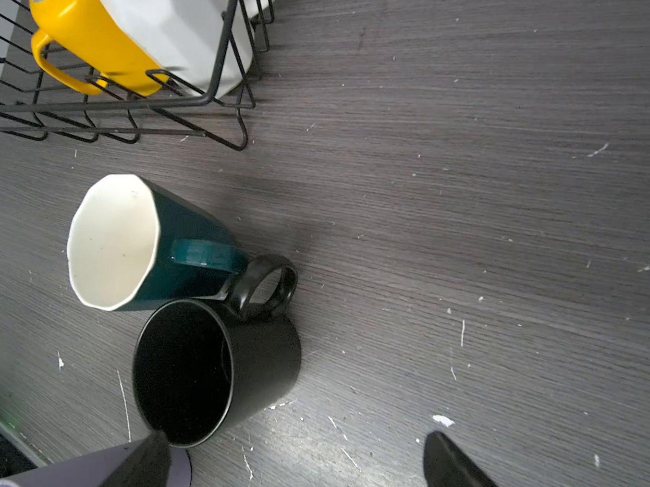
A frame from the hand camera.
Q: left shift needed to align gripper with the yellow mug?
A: Yes.
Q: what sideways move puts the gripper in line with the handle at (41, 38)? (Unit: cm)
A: left by 22.2
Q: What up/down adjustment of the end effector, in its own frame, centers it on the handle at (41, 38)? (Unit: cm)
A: up by 12.4
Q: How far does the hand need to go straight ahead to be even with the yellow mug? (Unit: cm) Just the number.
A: 23.2
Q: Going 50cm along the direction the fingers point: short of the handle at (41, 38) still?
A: No.
